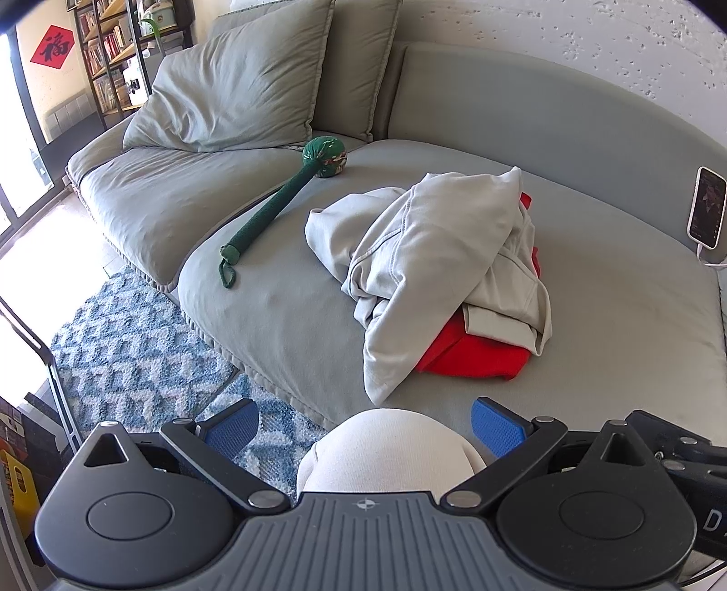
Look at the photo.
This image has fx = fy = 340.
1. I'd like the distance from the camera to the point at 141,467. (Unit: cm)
6 cm
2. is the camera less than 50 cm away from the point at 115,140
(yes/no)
no
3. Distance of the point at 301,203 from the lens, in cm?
50 cm
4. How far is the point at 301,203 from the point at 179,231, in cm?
23 cm
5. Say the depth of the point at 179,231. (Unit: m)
0.52 m
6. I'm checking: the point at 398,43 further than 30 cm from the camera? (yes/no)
yes
